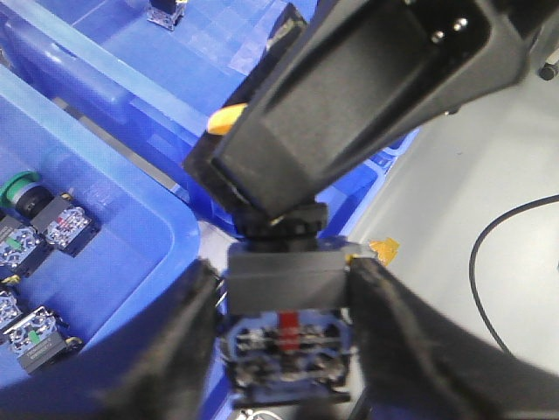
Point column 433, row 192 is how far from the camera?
125.8 cm.

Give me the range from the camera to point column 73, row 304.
36.1 cm.

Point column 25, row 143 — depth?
32.2 cm.

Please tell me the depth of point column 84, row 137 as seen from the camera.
25.2 cm.

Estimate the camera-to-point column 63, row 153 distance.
26.9 cm.

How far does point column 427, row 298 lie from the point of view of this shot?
112.3 cm.

